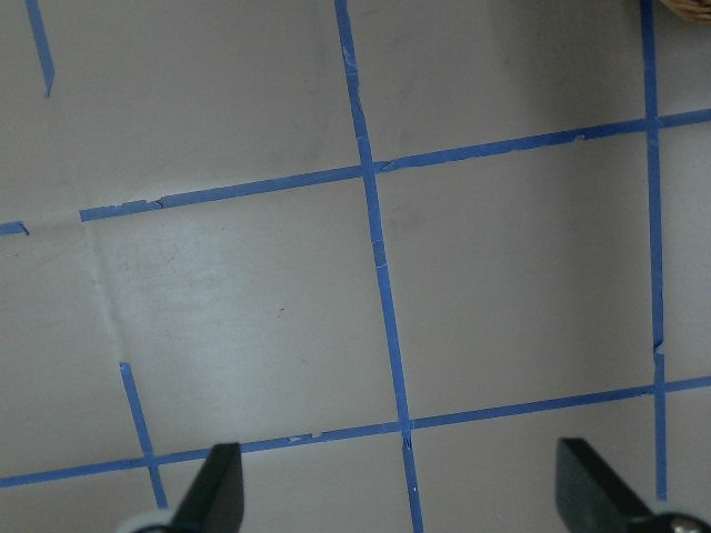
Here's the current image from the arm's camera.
- Checking: how far is the point at (153, 511) from my camera right now, in centimetres? No need to be exact.
= 51
- Looking at this photo, what's the depth of the point at (524, 416), in centimetres? No need to be exact.
= 48
- What's the distance between the point at (153, 511) and the point at (591, 237), in centimetres? No need to be exact.
= 49
